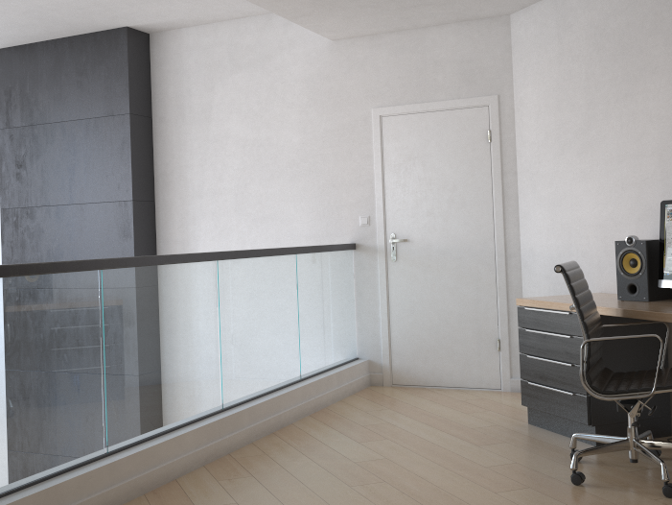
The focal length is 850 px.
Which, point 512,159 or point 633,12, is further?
point 512,159

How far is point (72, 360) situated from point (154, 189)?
385cm

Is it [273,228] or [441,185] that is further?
[273,228]

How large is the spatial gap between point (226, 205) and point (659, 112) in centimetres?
358

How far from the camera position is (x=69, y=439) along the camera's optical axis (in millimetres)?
3665

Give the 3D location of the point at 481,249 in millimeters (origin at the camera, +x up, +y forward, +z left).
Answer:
(27, 6239, -1059)

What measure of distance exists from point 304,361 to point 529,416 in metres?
1.53

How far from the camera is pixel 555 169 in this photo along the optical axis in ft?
18.7

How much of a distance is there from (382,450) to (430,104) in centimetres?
280

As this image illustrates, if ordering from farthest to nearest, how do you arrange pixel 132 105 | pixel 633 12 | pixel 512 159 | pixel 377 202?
pixel 132 105 > pixel 377 202 > pixel 512 159 > pixel 633 12

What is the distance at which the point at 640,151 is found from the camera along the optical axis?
494cm

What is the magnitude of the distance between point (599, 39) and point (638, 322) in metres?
1.76

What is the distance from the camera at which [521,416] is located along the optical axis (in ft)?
17.7

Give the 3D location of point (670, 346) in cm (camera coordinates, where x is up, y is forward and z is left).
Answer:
(-52, 481, -185)

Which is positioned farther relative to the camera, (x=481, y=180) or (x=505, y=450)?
(x=481, y=180)

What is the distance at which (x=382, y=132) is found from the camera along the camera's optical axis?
6512 millimetres

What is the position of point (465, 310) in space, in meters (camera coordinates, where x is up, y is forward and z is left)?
(-0.42, 6.30, -0.95)

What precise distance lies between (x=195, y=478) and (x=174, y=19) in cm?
412

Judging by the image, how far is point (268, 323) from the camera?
5348mm

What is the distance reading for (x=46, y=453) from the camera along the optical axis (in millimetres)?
3536

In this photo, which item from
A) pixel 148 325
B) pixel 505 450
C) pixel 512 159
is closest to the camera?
pixel 148 325

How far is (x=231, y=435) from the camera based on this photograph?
470 cm

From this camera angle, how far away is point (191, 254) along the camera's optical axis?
14.8ft
